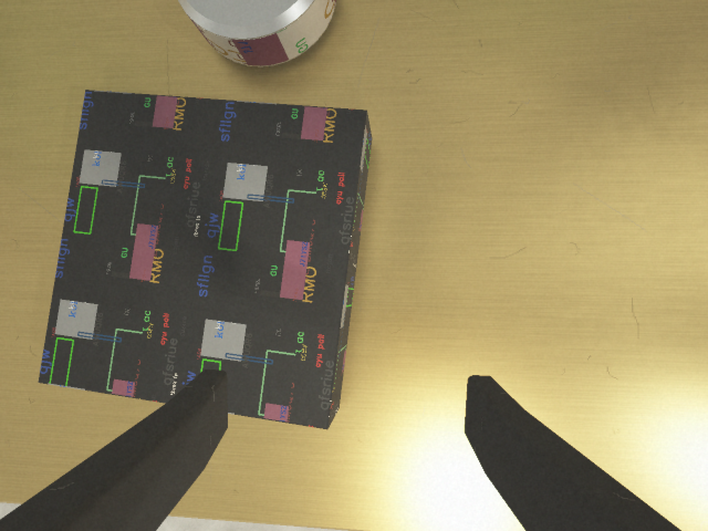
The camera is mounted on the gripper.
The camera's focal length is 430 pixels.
### Is the distance from the camera to the box near (210, 251) greater than the distance to pixel (407, 48)? Return a boolean.
False

### I need the actual distance from the box near (210, 251) to pixel (73, 283), not the on-screen one. Round it.
Approximately 7 centimeters.

### Report the depth value at pixel (73, 283). Round it.
Approximately 21 centimeters.

### How far from the camera would you say pixel (684, 325) is? Round it.
Approximately 21 centimeters.

### If you stretched a string from pixel (155, 276) straight to pixel (121, 197), how long would it be? Round it.
Approximately 4 centimeters.

